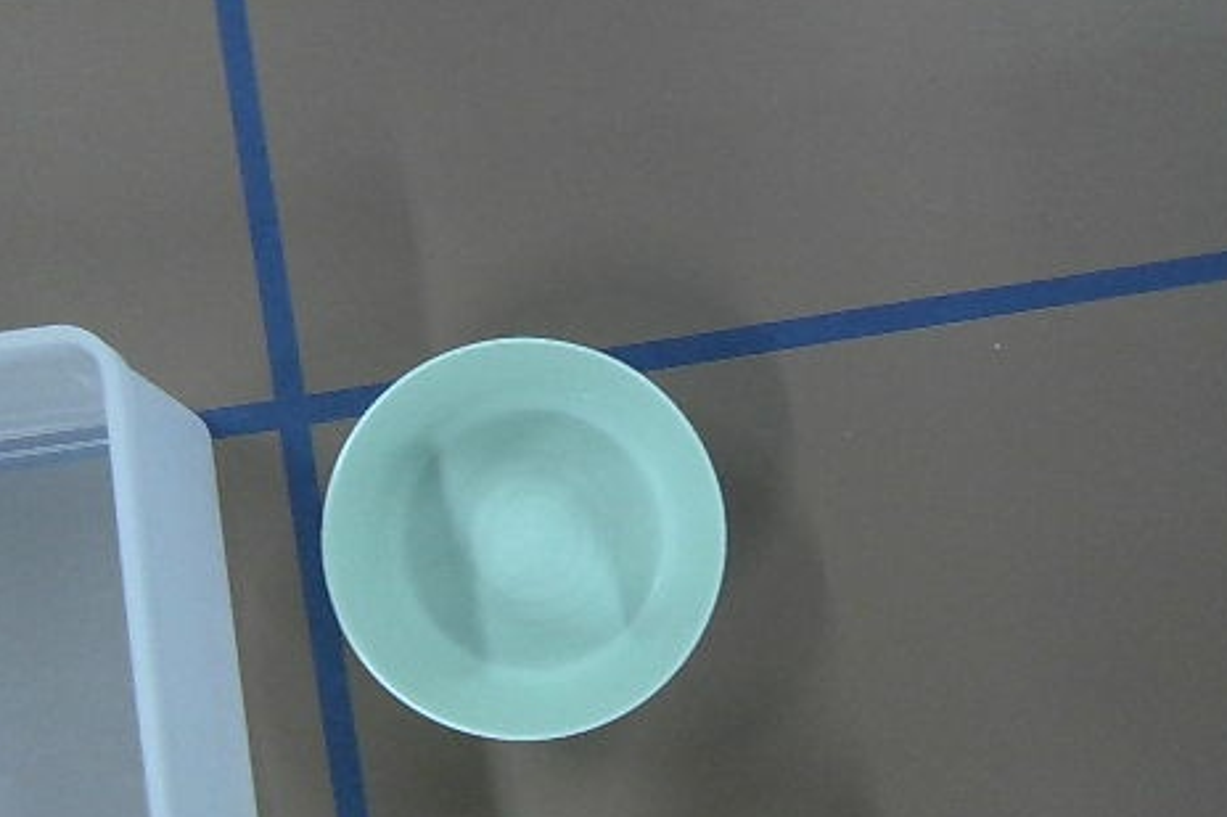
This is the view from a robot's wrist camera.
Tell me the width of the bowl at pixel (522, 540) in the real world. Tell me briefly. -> About 0.124 m across.
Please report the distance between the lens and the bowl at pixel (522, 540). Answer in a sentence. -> It's 0.404 m away.
